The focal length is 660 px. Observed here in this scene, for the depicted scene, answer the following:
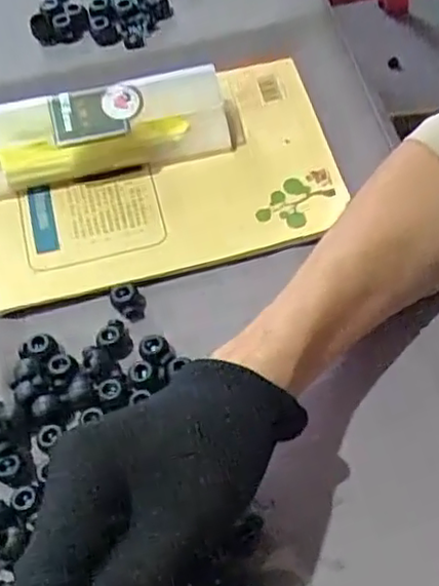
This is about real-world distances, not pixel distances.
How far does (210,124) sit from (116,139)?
6.0 centimetres

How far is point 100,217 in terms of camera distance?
404 millimetres

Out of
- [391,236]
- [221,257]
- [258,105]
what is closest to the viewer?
[391,236]

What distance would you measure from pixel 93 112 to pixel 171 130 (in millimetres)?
45

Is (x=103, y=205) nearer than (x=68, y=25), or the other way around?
(x=103, y=205)

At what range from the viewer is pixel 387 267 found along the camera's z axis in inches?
12.29

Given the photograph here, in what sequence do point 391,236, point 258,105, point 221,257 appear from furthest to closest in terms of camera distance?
point 258,105
point 221,257
point 391,236

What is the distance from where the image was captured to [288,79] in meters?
0.45

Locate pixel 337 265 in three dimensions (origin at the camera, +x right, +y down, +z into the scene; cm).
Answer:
(5.5, -1.2, 30.5)

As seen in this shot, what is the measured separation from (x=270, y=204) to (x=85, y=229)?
107 mm

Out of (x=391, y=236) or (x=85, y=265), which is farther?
(x=85, y=265)

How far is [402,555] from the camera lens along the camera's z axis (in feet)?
0.95

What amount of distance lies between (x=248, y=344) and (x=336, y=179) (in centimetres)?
16.2

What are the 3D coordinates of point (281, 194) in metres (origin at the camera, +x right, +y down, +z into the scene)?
(0.038, -0.057, 0.402)

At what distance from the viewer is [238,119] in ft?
1.40

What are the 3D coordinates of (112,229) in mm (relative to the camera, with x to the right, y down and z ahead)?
(-60, -35, 400)

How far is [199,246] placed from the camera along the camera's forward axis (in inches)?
15.21

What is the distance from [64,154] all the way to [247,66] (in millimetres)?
136

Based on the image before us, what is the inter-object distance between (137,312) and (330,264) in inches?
4.75

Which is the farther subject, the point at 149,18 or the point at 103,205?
the point at 149,18

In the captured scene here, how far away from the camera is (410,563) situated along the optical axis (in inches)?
11.35

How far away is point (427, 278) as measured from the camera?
332 millimetres

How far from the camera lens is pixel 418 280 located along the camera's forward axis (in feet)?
1.07
